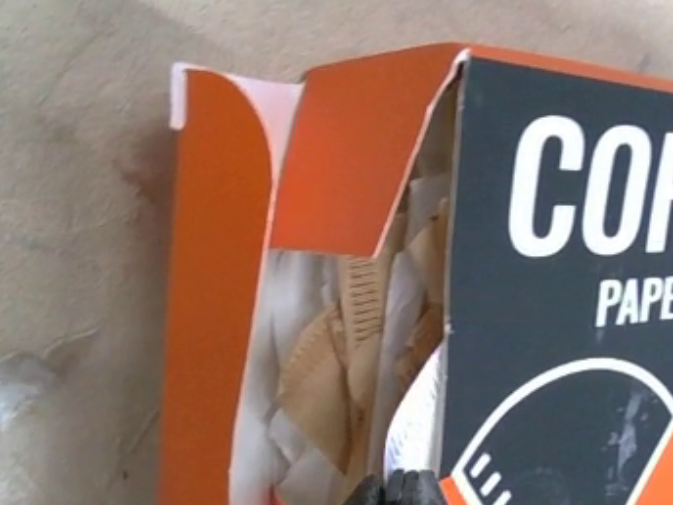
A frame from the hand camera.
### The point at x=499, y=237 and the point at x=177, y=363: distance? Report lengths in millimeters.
62 mm or so.

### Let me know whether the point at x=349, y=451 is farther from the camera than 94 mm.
Yes.

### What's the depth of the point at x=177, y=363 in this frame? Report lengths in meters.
About 0.143 m from the camera.

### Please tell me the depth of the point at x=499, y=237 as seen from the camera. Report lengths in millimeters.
Roughly 155 mm.

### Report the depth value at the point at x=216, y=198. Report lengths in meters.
About 0.135 m.

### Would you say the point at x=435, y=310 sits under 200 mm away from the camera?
Yes.

